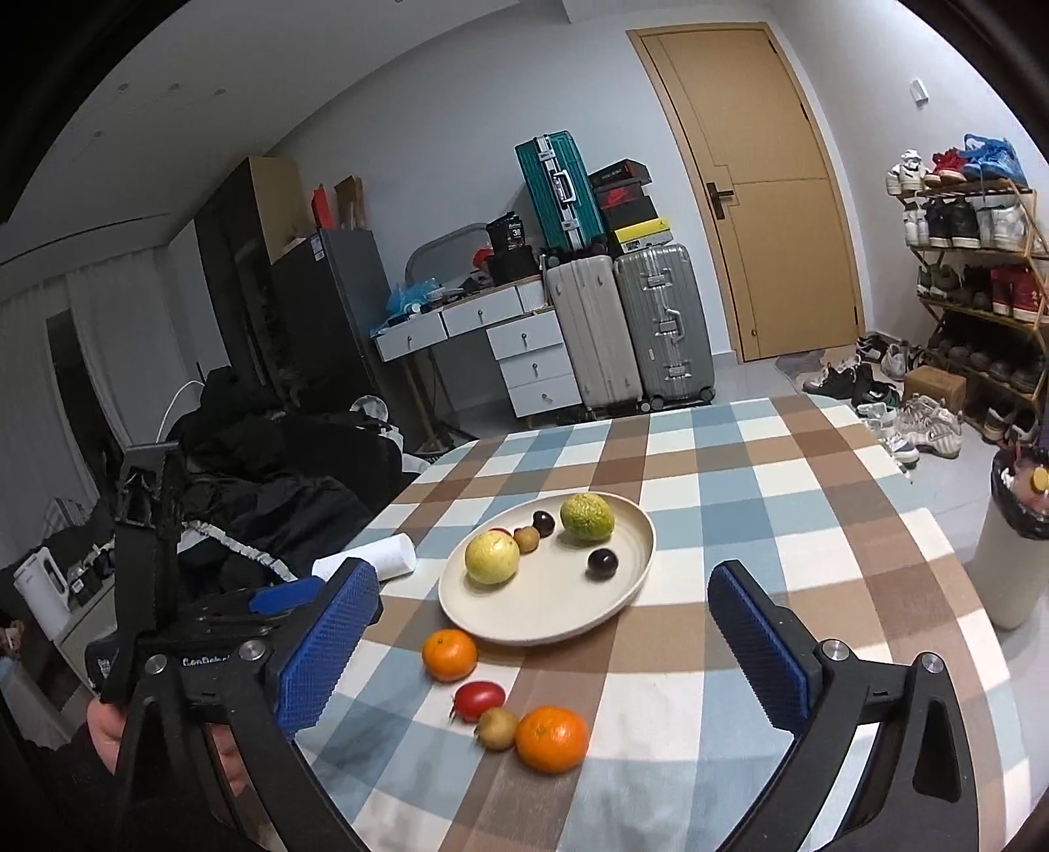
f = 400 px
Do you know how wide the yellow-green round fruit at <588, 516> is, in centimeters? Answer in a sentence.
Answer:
The breadth of the yellow-green round fruit at <588, 516> is about 4.9 centimeters.
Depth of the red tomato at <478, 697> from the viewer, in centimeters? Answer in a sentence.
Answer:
In camera coordinates, the red tomato at <478, 697> has a depth of 22.5 centimeters.
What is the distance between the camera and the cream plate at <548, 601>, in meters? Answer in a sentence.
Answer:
From where the picture was taken, the cream plate at <548, 601> is about 0.320 meters away.
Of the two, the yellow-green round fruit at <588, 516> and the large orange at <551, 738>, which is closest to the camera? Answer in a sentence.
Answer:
Between the yellow-green round fruit at <588, 516> and the large orange at <551, 738>, the one closer to the camera is the large orange.
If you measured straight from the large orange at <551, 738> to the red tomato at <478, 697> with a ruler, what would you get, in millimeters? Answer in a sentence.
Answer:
distance from the large orange at <551, 738> to the red tomato at <478, 697> is roughly 67 millimeters
